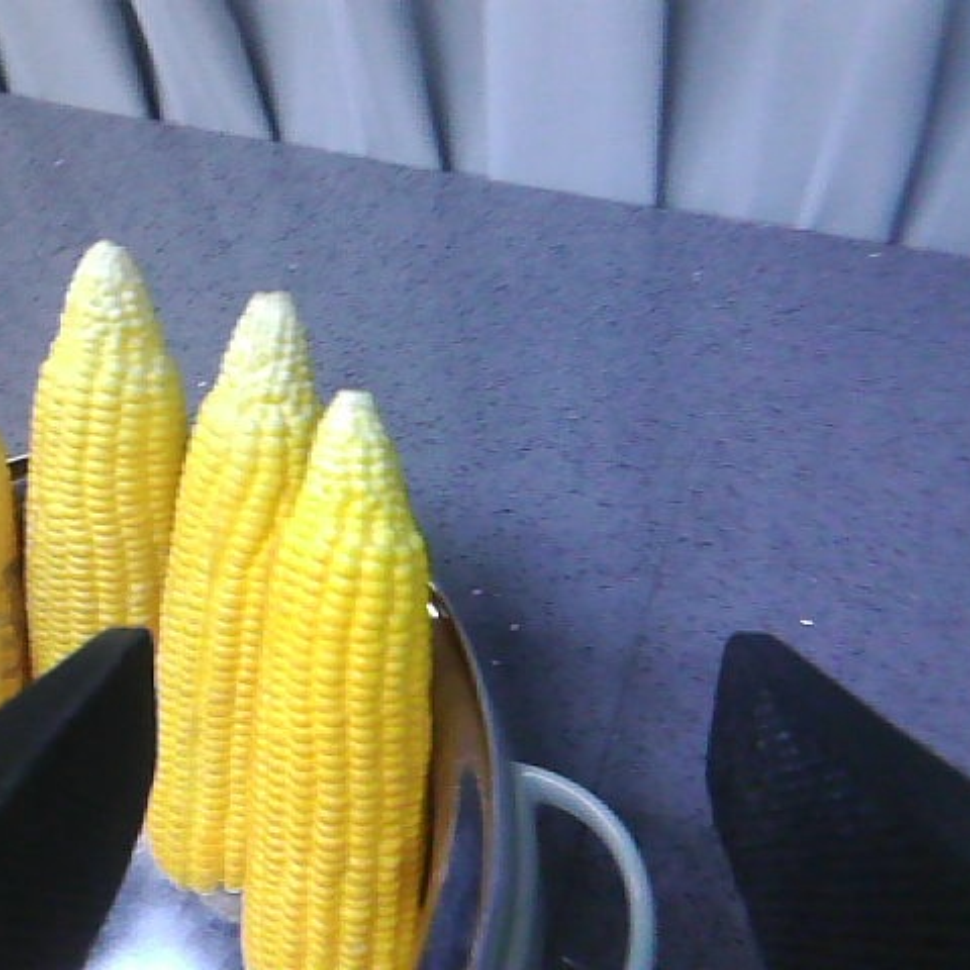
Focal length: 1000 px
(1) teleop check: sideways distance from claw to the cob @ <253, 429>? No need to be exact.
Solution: 48 mm left
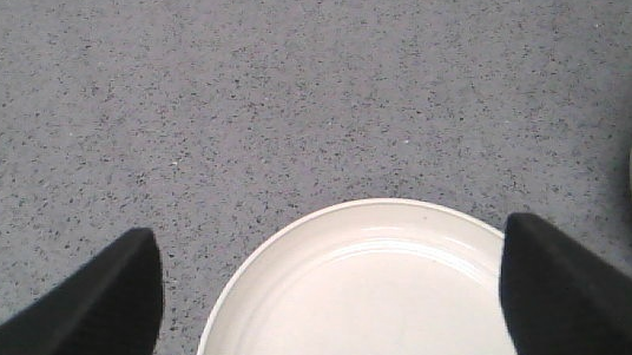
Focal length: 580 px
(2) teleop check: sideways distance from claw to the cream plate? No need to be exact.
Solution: 20 mm right
